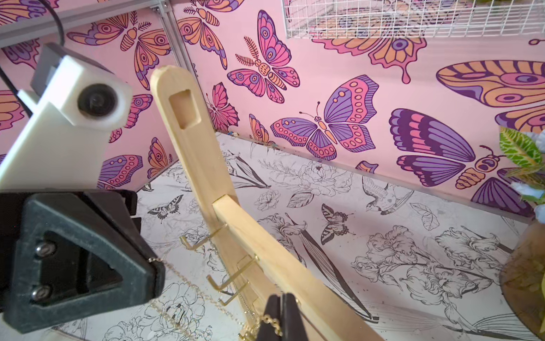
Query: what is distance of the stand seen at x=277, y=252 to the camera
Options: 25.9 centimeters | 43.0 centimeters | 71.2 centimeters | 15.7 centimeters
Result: 15.7 centimeters
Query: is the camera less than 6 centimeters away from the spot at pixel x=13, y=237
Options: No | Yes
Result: No
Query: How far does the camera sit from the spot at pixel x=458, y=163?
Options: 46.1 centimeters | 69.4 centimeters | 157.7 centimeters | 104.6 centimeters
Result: 46.1 centimeters
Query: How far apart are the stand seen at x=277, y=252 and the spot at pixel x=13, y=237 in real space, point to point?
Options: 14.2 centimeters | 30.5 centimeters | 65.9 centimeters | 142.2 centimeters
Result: 14.2 centimeters
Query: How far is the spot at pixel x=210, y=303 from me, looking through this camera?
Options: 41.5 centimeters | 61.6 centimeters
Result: 41.5 centimeters
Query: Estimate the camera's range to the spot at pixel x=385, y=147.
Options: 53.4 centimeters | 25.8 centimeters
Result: 53.4 centimeters
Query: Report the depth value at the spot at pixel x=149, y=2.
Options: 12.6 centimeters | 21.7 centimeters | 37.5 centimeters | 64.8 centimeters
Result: 64.8 centimeters
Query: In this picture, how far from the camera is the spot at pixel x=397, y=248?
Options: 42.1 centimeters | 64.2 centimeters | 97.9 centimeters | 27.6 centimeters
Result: 42.1 centimeters
